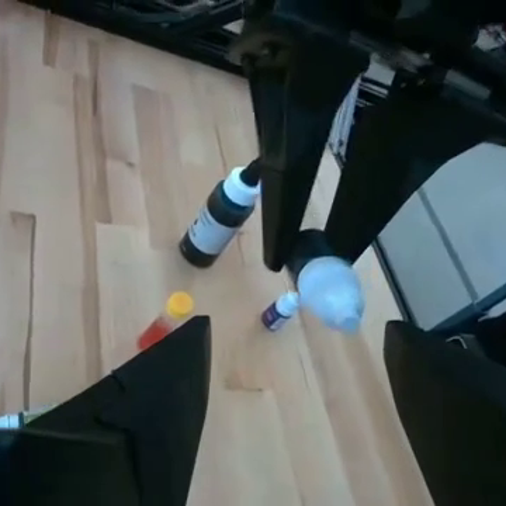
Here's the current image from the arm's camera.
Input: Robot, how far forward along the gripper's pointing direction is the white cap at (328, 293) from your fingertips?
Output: Approximately 13mm.
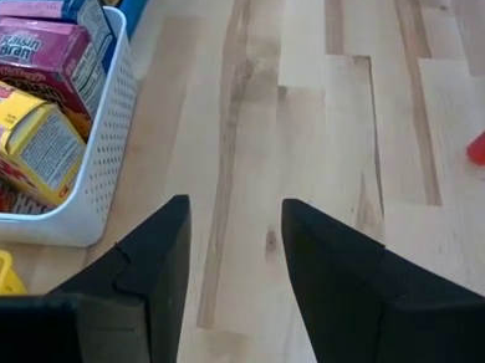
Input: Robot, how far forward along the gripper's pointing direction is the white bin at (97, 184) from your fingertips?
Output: Approximately 168mm.
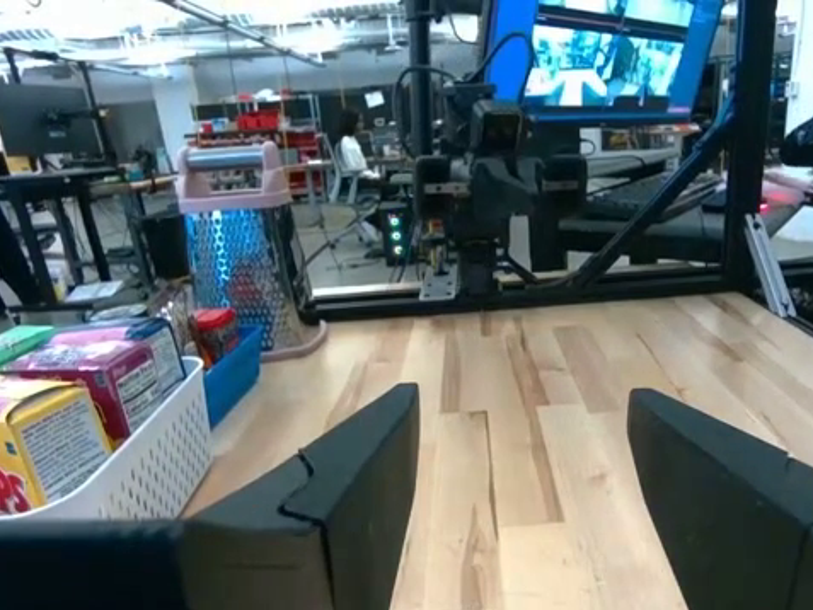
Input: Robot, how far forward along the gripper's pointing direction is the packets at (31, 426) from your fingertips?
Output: Approximately 141mm.
